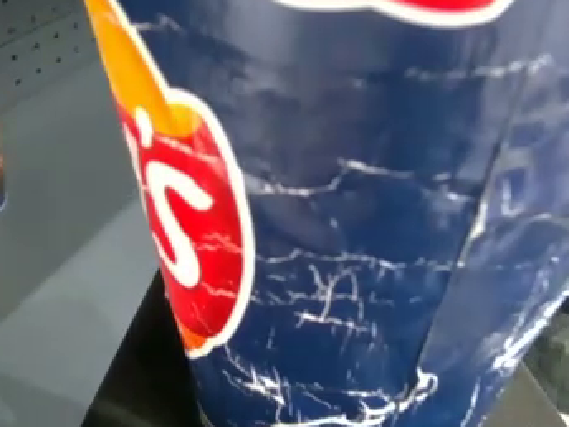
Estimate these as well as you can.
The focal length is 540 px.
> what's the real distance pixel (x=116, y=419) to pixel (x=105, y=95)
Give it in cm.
49.5
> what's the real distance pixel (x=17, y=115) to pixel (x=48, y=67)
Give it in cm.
6.4
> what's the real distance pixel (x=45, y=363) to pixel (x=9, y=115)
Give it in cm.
25.2
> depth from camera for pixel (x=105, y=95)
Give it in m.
0.523
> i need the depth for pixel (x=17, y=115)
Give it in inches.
18.5
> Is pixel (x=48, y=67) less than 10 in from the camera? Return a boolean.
False
